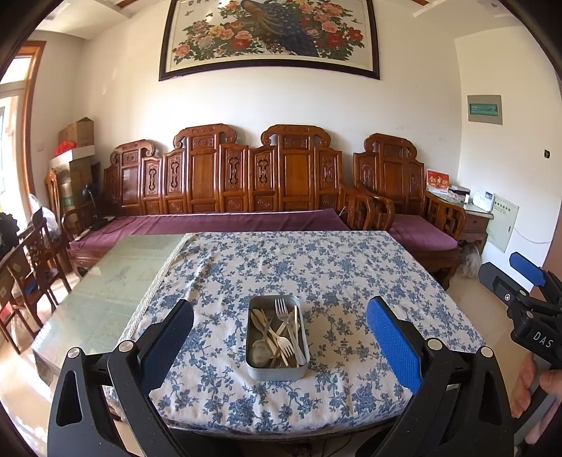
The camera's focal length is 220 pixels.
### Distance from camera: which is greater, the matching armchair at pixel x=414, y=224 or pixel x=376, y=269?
the matching armchair at pixel x=414, y=224

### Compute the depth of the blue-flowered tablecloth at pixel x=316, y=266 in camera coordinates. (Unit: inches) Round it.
29in

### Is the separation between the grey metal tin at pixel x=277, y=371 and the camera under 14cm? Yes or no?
no

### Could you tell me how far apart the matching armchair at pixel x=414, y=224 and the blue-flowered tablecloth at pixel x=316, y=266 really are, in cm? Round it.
108cm

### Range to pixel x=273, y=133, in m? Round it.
1.47m

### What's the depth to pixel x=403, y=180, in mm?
1565mm

